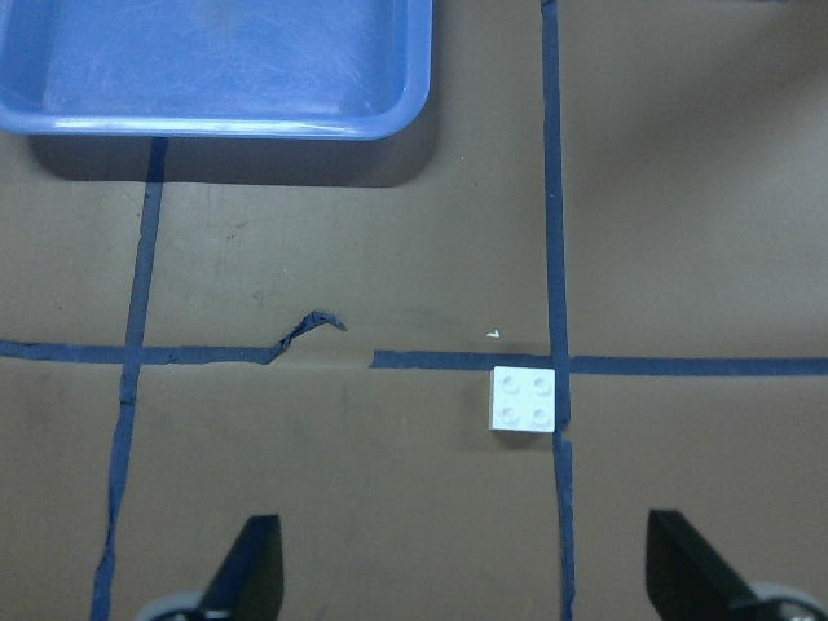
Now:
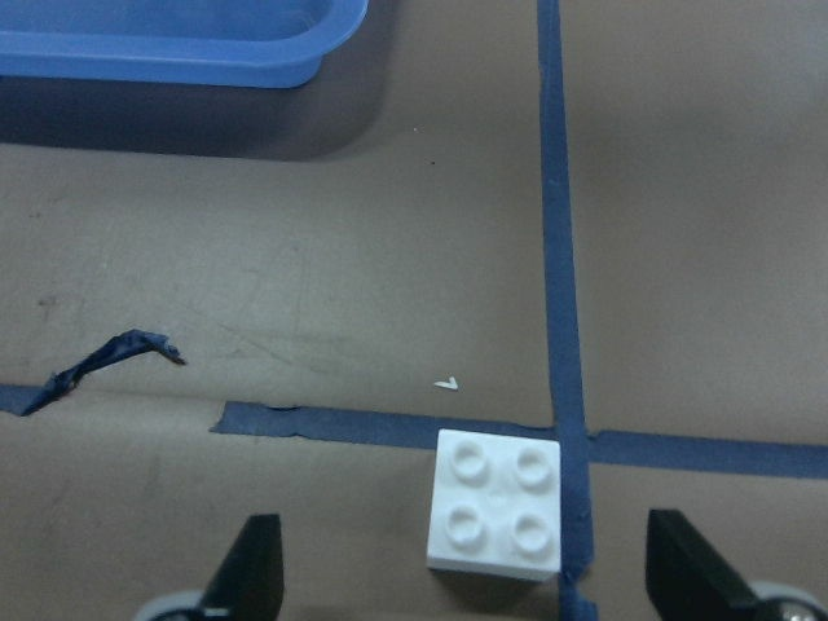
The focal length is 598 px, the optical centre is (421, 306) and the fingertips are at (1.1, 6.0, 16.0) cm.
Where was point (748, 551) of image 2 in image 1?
[647, 414]
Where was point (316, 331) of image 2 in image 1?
[417, 306]
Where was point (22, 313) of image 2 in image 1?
[245, 304]
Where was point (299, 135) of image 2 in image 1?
[387, 168]
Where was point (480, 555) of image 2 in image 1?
[517, 426]
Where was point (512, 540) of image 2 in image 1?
[532, 419]
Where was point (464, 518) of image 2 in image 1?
[508, 410]
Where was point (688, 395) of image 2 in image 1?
[625, 333]
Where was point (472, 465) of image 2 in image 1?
[512, 385]
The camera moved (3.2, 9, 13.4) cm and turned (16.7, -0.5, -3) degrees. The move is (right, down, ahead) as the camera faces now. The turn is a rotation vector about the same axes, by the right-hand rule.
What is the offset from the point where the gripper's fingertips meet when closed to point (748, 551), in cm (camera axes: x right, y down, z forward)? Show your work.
Match in image 1: (647, 414)
Lens distortion: small
Without the rotation = (647, 414) rotated by (-16.7, 0.5, 3) degrees = (666, 624)
Parallax in x = 666 − 748 = -82 px
Pixels from centre = 666 − 421 = 245 px
Depth = (focal length × move right − pixels from centre × move ahead) ÷ parallax = (598 × 3.2 − 245 × 13.4) ÷ (-82) = (1913.6 − 3283) ÷ (-82) = -1369.4 ÷ (-82) = 16.7 cm
Right of the camera = (x − centre x) × depth ÷ focal length = (748 − 421) × 16.7 ÷ 598 = 9.1 cm
Down from the camera = (y − centre y) × depth ÷ focal length = (551 − 306) × 16.7 ÷ 598 = 6.8 cm
From the fingertips = (right, down, depth) − fingertips = (9.1, 6.8, 16.7) − (1.1, 6.0, 16.0) = (8.0, 0.8, 0.7) cm
If I closed now, would that point be between the fingertips? no
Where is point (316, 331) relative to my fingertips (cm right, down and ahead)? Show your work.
Match in image 1: (417, 306)
Lens distortion: small
Without the rotation = (417, 306) rotated by (-16.7, 0.5, 3) degrees = (417, 485)
Parallax in y = 485 − 331 = 154 px
Pixels from centre = 485 − 306 = 179 px
Depth = (focal length × move down − pixels from centre × move ahead) ÷ parallax = (598 × 9 − 179 × 13.4) ÷ 154 = (5382 − 2398.6) ÷ 154 = 2983.4 ÷ 154 = 19.4 cm
Right of the camera = (x − centre x) × depth ÷ focal length = (316 − 421) × 19.4 ÷ 598 = -3.4 cm
Down from the camera = (y − centre y) × depth ÷ focal length = (331 − 306) × 19.4 ÷ 598 = 0.8 cm
From the fingertips = (right, down, depth) − fingertips = (-3.4, 0.8, 19.4) − (1.1, 6.0, 16.0) = (-4.5, -5.2, 3.4) cm
If I closed now, would that point be between the fingertips? no
